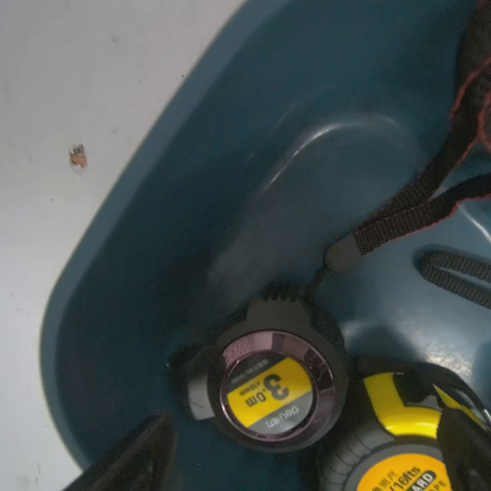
(1) Figure out the distance from the fingertips to the small round tape measure at (x=264, y=380).
1. 0.4 in
2. 0.6 in
3. 1.1 in
4. 0.2 in
Solution: 3
